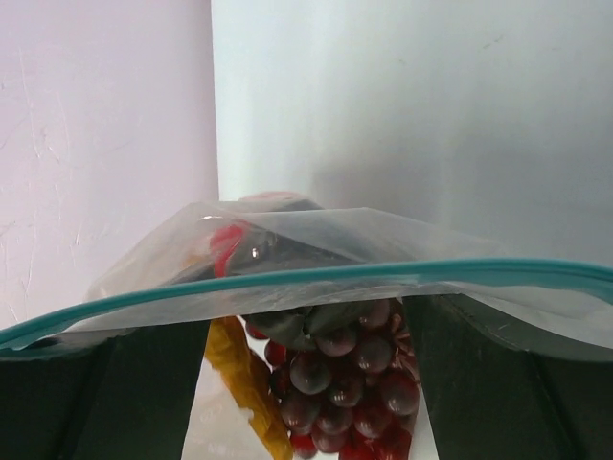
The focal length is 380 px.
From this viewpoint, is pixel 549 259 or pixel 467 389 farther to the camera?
pixel 549 259

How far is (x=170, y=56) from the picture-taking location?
538 mm

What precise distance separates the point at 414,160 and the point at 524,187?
6.0 centimetres

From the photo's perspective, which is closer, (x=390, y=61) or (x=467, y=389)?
(x=467, y=389)

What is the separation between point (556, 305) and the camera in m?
0.124

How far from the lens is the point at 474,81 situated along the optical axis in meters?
0.154

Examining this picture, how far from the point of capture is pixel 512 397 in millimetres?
69

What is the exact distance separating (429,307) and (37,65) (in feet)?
1.890

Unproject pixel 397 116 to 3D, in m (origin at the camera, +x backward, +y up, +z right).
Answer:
(-0.198, 0.061, 0.046)

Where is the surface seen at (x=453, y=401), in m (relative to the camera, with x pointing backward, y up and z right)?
(-0.098, -0.044, 0.037)

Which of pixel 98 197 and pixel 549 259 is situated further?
pixel 98 197

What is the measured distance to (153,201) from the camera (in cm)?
56.5

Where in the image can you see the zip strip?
[316,276]

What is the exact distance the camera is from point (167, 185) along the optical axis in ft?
1.867

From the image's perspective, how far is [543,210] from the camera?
0.439 ft

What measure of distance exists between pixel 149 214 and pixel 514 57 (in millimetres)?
536

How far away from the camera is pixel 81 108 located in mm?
503

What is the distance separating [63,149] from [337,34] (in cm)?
43.9
